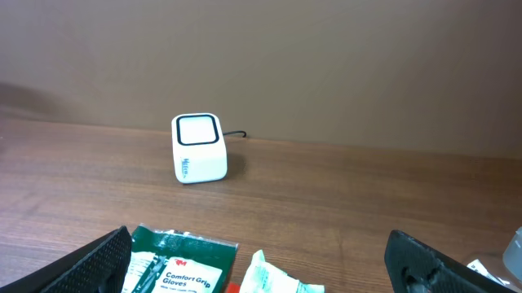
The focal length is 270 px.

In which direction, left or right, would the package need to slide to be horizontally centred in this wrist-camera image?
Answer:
right
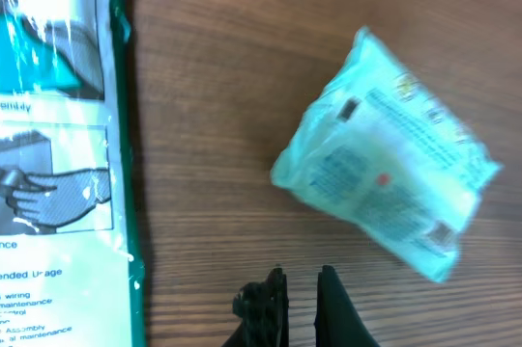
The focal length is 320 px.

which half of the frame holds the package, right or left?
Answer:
right
